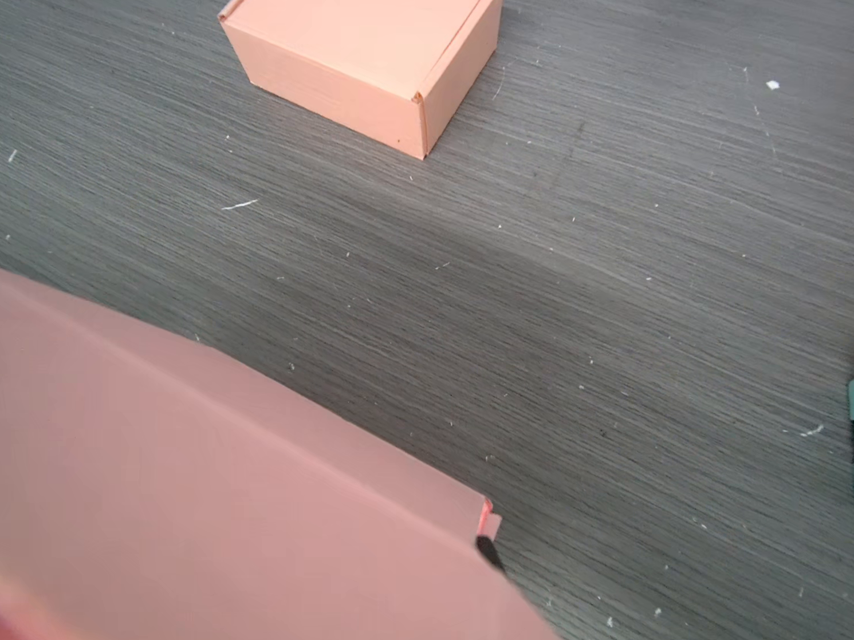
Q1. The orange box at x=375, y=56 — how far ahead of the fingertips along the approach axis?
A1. 21.0 centimetres

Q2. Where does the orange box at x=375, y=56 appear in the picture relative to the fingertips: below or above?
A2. above

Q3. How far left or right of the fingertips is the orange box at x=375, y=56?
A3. left 3.7 centimetres

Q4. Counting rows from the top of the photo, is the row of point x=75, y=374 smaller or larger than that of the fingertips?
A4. smaller

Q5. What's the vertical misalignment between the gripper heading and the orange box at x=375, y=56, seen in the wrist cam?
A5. up 12.3 centimetres

